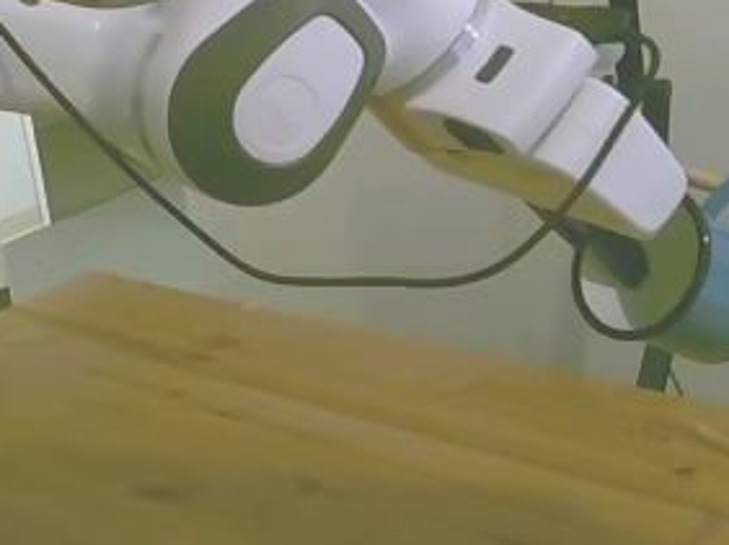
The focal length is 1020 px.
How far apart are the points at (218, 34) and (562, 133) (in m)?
0.163
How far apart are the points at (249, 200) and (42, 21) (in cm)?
15.0
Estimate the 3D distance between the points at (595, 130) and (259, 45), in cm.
15.9
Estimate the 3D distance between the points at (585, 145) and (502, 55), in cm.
5.6
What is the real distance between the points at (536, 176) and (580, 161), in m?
0.055
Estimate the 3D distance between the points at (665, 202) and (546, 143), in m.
0.065
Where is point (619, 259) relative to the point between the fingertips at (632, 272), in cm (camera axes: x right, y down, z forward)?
-1.6, -1.0, -2.1
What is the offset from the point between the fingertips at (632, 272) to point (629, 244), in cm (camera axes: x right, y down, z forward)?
-1.0, -1.9, -2.1
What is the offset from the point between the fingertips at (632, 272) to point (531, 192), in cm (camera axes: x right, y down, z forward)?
-7.9, -5.0, -6.7
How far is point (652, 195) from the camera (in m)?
0.469
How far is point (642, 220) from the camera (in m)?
0.469
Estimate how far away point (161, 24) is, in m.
0.464
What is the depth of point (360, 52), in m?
0.448
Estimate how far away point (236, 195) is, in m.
0.452
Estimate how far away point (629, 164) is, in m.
0.463
